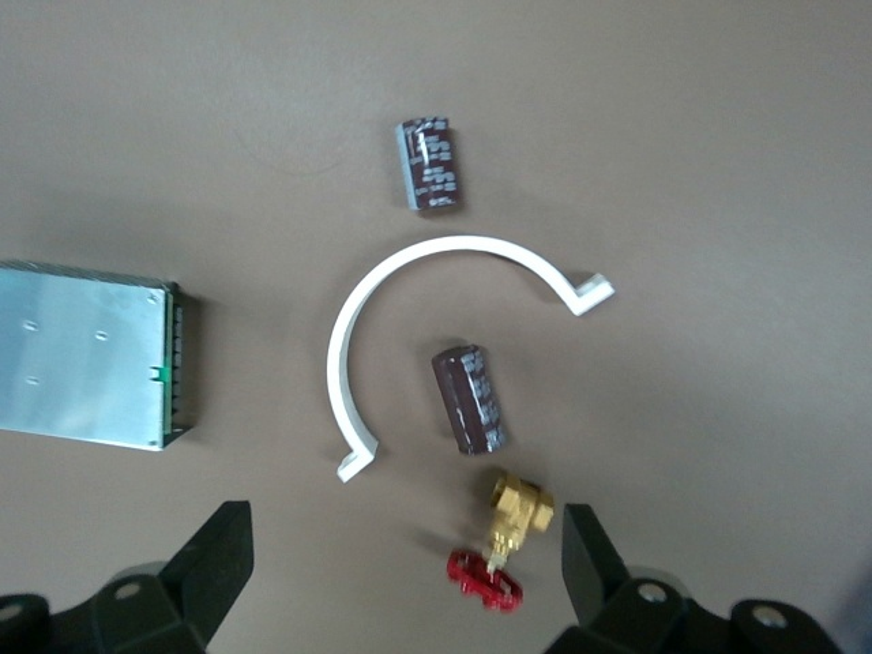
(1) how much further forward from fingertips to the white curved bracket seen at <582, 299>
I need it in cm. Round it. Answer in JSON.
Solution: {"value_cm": 14}
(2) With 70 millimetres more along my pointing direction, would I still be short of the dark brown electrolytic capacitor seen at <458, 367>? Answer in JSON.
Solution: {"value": true}
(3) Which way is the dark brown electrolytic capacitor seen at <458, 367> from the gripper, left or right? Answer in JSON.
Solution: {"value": "right"}
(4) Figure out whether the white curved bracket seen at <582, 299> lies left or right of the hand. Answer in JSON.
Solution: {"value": "right"}
